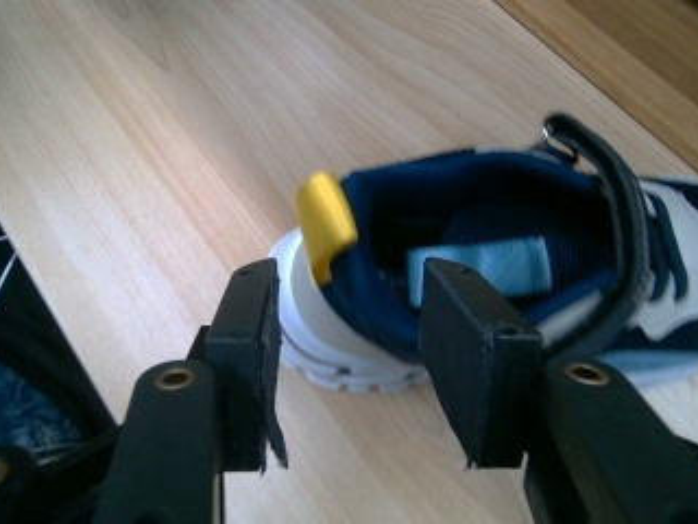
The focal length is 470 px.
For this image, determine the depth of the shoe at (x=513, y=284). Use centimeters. ~17.1 cm
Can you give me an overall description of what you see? I see a navy and white shoe with a yellow tab at the heel, a dark strap and a light blue patch inside, lying on pale wood-grain. Two black gripper jaws reach in from the bottom of the view. Some dark material is visible at the lower left, and a browner wood surface shows in the upper right corner.
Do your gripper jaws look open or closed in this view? My gripper jaws are open, with a clear gap between them.
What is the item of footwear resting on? It is resting on a light wood-grain surface.
